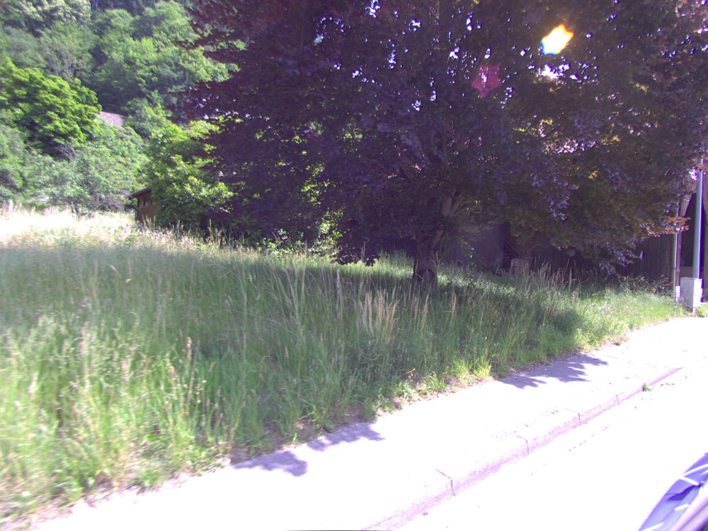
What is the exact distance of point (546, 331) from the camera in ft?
21.9

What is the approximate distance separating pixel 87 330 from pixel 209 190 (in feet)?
36.3

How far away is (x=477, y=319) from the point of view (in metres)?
6.31

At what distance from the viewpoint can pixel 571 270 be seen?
16.1 meters

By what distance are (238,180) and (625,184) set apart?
5190 mm

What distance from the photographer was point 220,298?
5.92m

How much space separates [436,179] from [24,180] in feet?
99.5

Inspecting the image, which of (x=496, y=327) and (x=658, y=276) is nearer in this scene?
(x=496, y=327)

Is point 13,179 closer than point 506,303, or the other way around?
point 506,303

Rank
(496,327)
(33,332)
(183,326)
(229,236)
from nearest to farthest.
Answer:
(33,332) → (183,326) → (496,327) → (229,236)

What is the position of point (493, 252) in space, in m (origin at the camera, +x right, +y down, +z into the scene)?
(5.83, -0.52, 18.60)

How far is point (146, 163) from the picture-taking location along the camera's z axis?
15959mm

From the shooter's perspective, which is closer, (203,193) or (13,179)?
(203,193)

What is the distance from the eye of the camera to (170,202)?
16571 mm

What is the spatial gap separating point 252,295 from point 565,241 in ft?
16.4

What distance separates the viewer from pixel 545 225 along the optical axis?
771 cm

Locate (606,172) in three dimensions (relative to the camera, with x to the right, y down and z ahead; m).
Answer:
(4.10, -1.45, 7.25)

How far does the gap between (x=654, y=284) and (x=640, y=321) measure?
210 inches

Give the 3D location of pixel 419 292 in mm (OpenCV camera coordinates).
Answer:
(1139, 450, 7741)

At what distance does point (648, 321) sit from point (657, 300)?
2167 mm

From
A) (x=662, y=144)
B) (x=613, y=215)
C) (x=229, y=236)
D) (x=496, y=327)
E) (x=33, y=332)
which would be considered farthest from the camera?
(x=229, y=236)

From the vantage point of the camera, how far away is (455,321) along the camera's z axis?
6.54 m

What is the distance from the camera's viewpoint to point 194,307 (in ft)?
16.2
